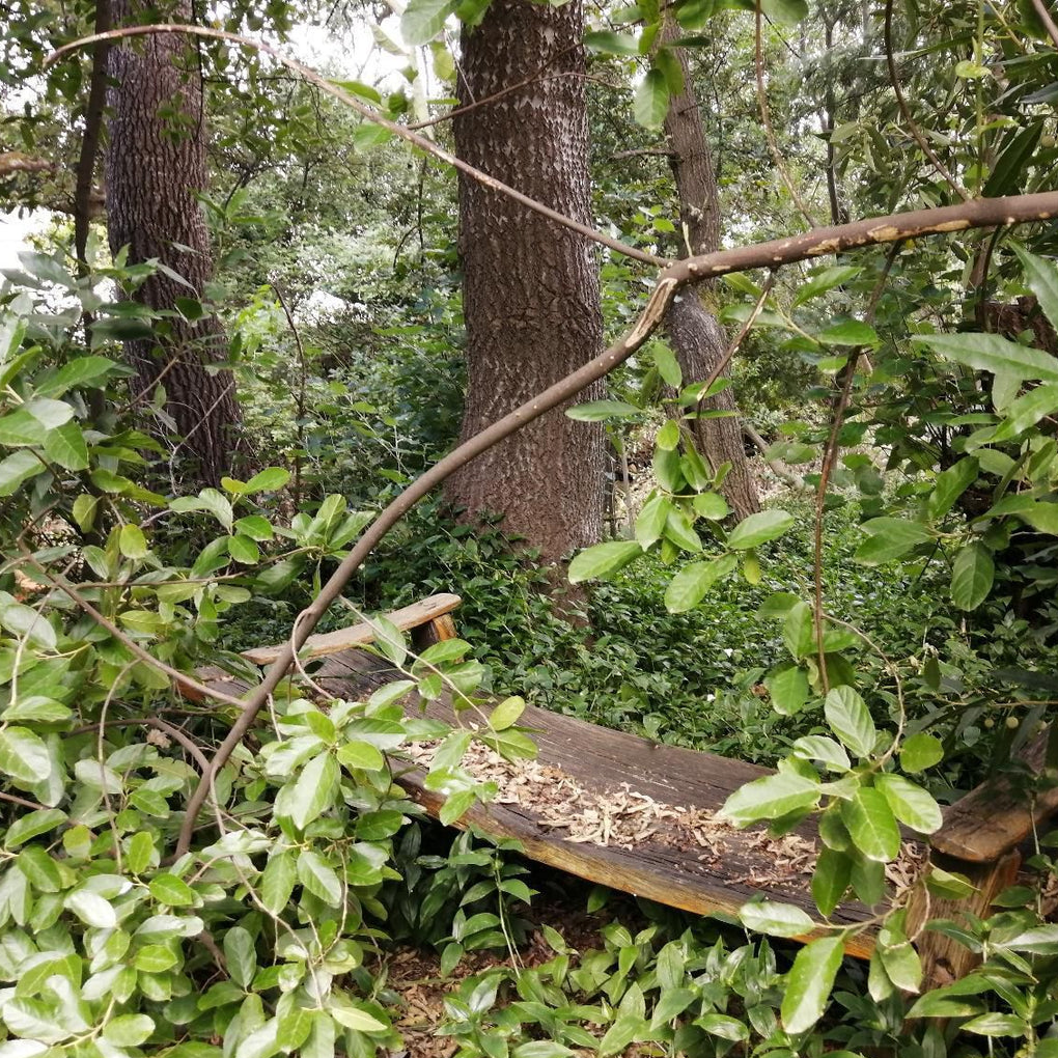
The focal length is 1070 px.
| the wooden slat seat at 694,804 overall length | 1.47 m |
| the wooden slat seat at 694,804 depth estimate | 2.07 m |
